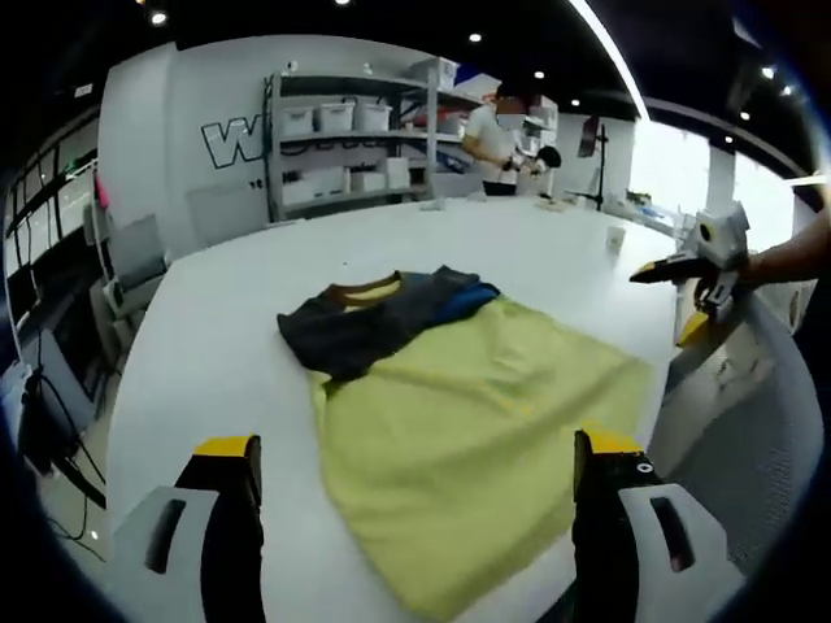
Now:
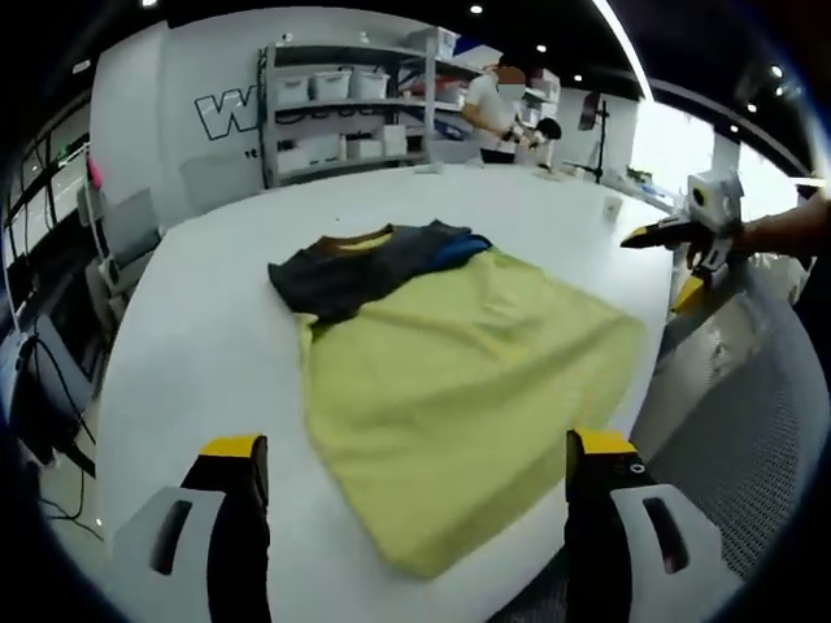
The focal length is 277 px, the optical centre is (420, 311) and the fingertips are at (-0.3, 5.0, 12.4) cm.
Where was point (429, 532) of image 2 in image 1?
[446, 584]
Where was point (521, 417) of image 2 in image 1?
[531, 473]
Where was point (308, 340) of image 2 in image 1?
[322, 401]
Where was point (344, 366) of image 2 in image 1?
[359, 426]
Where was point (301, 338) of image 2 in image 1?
[315, 398]
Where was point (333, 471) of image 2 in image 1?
[351, 528]
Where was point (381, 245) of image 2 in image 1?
[390, 296]
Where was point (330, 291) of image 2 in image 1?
[341, 346]
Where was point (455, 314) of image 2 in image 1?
[465, 370]
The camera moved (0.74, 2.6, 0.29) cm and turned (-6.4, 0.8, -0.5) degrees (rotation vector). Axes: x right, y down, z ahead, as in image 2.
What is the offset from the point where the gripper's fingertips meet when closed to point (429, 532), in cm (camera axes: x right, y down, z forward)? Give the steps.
In image 1: (446, 584)
Lens distortion: too large to triangulate
Depth by eye: about 11.5 cm
Right of the camera: about 0.5 cm
Down from the camera: about 12.1 cm
Offset = (right, down, depth) - fingertips = (0.5, 12.1, 11.5) - (-0.3, 5.0, 12.4) = (0.8, 7.1, -0.9) cm
If I closed now, would that point be between the fingertips? no
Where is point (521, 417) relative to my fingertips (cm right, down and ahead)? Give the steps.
In image 1: (531, 473)
Lens distortion: too large to triangulate
Depth by eye: about 18.3 cm
Right of the camera: about 7.4 cm
Down from the camera: about 7.8 cm
Offset = (right, down, depth) - fingertips = (7.4, 7.8, 18.3) - (-0.3, 5.0, 12.4) = (7.7, 2.8, 5.9) cm
If I closed now, would that point be between the fingertips? no
